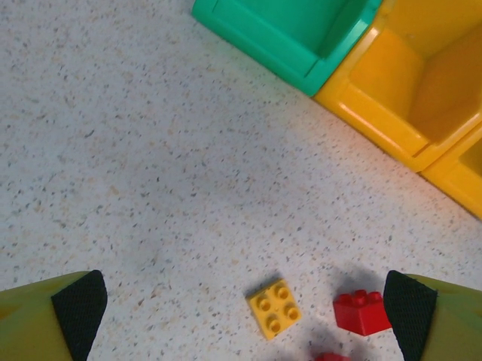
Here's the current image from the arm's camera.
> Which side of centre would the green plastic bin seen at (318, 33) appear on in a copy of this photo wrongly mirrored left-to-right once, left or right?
left
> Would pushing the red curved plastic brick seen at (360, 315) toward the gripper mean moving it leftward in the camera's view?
yes
